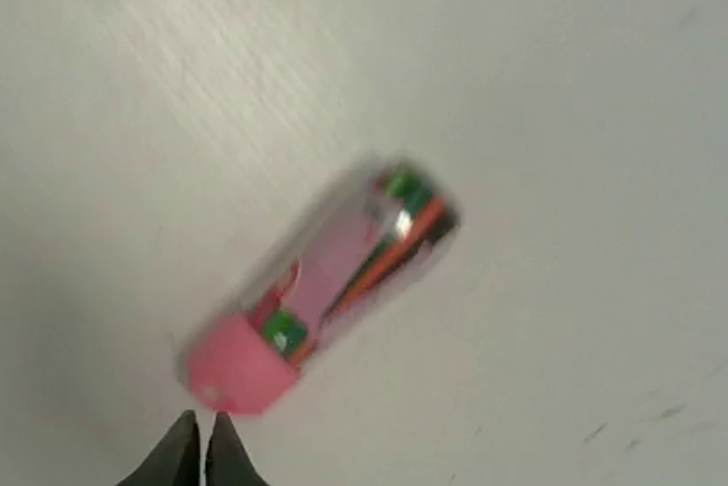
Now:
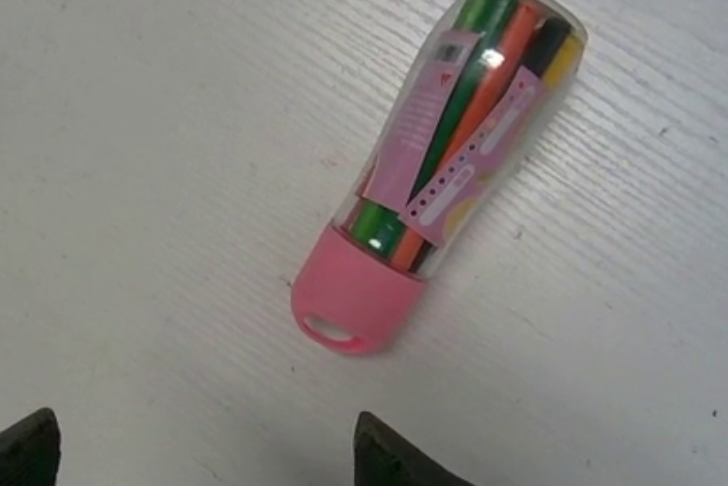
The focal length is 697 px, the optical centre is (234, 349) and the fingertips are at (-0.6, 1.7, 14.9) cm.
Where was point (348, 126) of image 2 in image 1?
[254, 214]
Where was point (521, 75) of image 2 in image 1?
[423, 246]
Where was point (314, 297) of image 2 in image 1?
[212, 367]
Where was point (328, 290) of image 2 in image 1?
[231, 368]
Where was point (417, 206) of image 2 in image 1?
[321, 321]
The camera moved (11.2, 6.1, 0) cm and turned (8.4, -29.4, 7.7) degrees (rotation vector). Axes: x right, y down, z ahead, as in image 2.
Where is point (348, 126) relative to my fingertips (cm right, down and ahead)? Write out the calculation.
Same point in image 1: (254, 214)
Lens distortion: small
Corrected for the turn = (254, 214) rotated by (-8.4, 29.4, -7.7) degrees = (633, 279)
Disparity in x = 633 - 348 = 285 px
Pixels from centre = 633 - 234 = 399 px
Depth = (focal length × move right - pixels from centre × move ahead) / disparity = (697 × 11.2 - 399 × 0) / 285 = (7806.4 - 0) / 285 = 7806.4 / 285 = 27.4 cm
Right of the camera = (x - centre x) × depth / focal length = (348 - 234) × 27.4 / 697 = 4.5 cm
Down from the camera = (y - centre y) × depth / focal length = (126 - 349) × 27.4 / 697 = -8.8 cm
Offset = (right, down, depth) - fingertips = (4.5, -8.8, 27.4) - (-0.6, 1.7, 14.9) = (5.1, -10.5, 12.5) cm
Would the fingertips close on that exact spot? no
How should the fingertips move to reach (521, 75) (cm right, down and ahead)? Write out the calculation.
Same point in image 1: (423, 246)
Lens distortion: small
Corrected for the turn = (423, 246) rotated by (-8.4, 29.4, -7.7) degrees = (895, 272)
Disparity in x = 895 - 521 = 374 px
Pixels from centre = 895 - 234 = 661 px
Depth = (focal length × move right - pixels from centre × move ahead) / disparity = (697 × 11.2 - 661 × 0) / 374 = (7806.4 - 0) / 374 = 7806.4 / 374 = 20.9 cm
Right of the camera = (x - centre x) × depth / focal length = (521 - 234) × 20.9 / 697 = 8.6 cm
Down from the camera = (y - centre y) × depth / focal length = (75 - 349) × 20.9 / 697 = -8.2 cm
Offset = (right, down, depth) - fingertips = (8.6, -8.2, 20.9) - (-0.6, 1.7, 14.9) = (9.2, -9.9, 6.0) cm
Would the fingertips close on that exact spot? no
